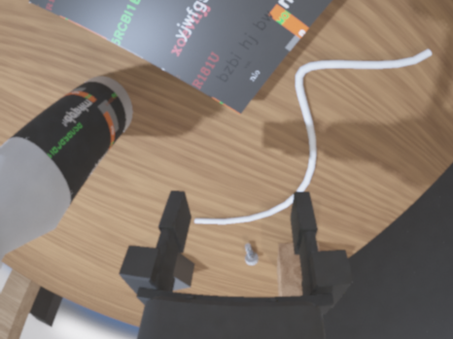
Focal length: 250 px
Q1. Where is the bolt located at 251,256 left-right relative to the gripper fingers, and how far?
A1. 0.007 m right, more or less.

Q2. From the wrist camera, does the cube located at 183,272 show up left or right of the gripper?
A2. Left, that's it.

Q3. How far into the scene is the bolt located at 251,256, counting from the camera?
A3. Maybe 0.335 m.

Q4. I need to center on the bottle located at 57,158. Shift left or right?
A4. Left, as far as I can tell.

Q5. Pixel 269,1 closer than 0.2 m to the fingertips? Return a boolean.
A5. True

Q6. Left/right offset of pixel 281,40 with respect to the end effector?
A6. Close to 0.026 m right.

Q7. At what distance from the camera does the bottle located at 57,158 appear?
A7. Estimated at 0.118 m.

